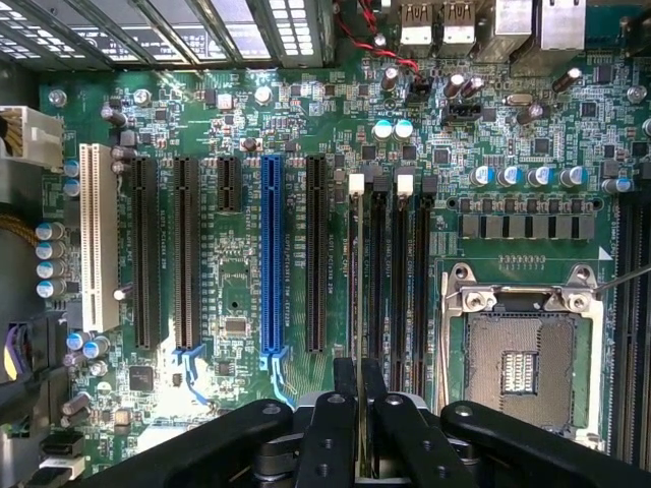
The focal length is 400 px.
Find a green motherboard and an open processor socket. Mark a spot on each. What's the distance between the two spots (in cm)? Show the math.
Green motherboard: at (245, 102), depth ~ 18.9 cm
Open processor socket: at (524, 356), depth ~ 18.6 cm
Difference across the image ~ 17.7 cm
Depth difference = 18.9 - 18.6 = 0.3 cm
Straight-line distance = sqrt(difference across the image**2 + depth difference**2) = sqrt(17.7**2 + 0.3**2) = 17.7 cm
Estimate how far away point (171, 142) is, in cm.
19.1
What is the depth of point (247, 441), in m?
0.091
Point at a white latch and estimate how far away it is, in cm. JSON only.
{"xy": [356, 183], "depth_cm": 17.0}
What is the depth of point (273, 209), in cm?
18.3
